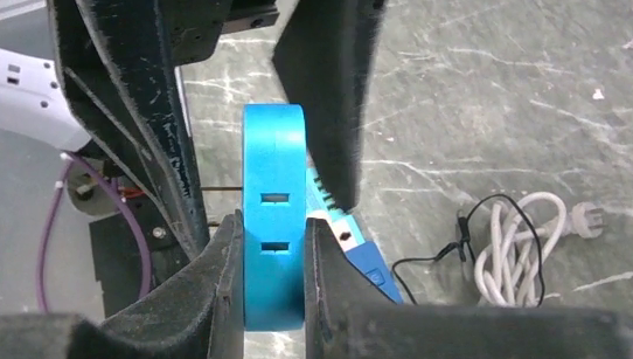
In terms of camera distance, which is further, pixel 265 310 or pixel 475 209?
pixel 475 209

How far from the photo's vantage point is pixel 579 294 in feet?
1.576

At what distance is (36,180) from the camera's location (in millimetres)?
569

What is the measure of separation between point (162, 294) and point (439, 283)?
17.33 inches

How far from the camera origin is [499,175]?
0.522m

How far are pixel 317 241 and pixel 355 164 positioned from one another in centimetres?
7.8

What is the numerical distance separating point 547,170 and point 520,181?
30 millimetres

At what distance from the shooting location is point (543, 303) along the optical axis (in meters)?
0.482

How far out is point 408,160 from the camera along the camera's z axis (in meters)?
0.536

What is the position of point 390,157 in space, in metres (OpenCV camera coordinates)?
(0.078, -0.024, 0.539)

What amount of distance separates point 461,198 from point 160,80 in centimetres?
42.7

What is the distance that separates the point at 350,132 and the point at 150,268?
1.293ft

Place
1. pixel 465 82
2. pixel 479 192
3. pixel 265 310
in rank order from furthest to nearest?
pixel 465 82
pixel 479 192
pixel 265 310

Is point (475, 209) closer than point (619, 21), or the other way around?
point (475, 209)

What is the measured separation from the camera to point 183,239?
0.172 meters

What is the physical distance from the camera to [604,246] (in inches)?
19.31

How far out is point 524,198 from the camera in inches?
18.62

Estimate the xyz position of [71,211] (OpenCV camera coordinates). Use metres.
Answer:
(-0.272, 0.035, 0.554)

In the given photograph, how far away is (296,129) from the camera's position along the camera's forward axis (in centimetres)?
13.4

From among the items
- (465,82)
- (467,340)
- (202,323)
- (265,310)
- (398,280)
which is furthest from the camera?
(465,82)

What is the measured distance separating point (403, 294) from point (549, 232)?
0.148 m

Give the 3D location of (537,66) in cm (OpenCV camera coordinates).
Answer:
(24.1, -12.4, 55.4)

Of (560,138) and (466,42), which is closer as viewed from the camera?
(560,138)
